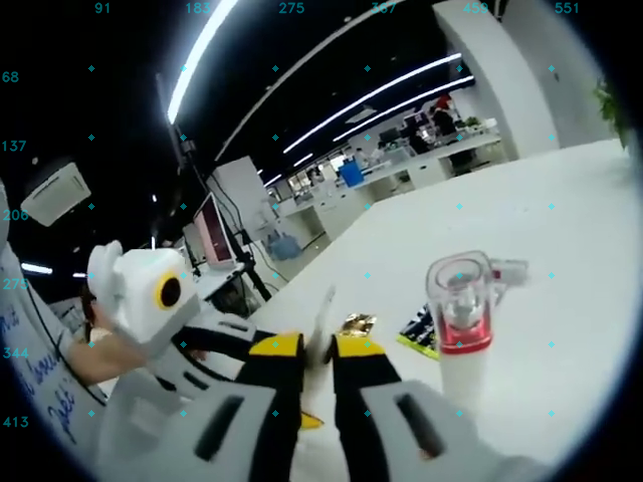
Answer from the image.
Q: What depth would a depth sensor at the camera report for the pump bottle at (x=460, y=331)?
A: ~91 mm
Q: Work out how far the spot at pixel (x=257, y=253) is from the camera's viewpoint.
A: ~2148 mm
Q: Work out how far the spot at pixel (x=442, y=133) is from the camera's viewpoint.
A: ~2983 mm
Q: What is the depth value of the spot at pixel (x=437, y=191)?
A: ~807 mm
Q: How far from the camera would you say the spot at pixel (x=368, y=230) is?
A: ~787 mm
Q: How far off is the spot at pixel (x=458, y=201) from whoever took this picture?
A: ~584 mm
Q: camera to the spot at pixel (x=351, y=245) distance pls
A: ~724 mm
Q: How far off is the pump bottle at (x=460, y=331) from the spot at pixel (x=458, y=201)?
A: ~651 mm
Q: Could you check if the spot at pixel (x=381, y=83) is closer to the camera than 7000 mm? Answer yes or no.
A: yes
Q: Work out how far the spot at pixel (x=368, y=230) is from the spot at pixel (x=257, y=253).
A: ~1603 mm
